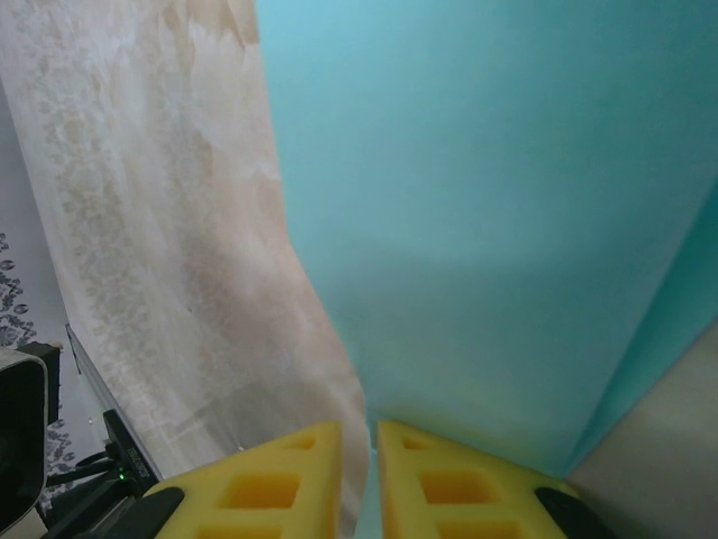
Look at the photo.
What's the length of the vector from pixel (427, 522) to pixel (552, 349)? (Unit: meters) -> approximately 0.028 m
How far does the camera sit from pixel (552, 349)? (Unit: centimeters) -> approximately 6.1 cm
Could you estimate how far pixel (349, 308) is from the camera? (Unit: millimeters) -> approximately 92 mm
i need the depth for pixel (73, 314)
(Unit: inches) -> approximately 18.3 in
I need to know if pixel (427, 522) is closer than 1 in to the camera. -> no
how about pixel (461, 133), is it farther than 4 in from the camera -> no
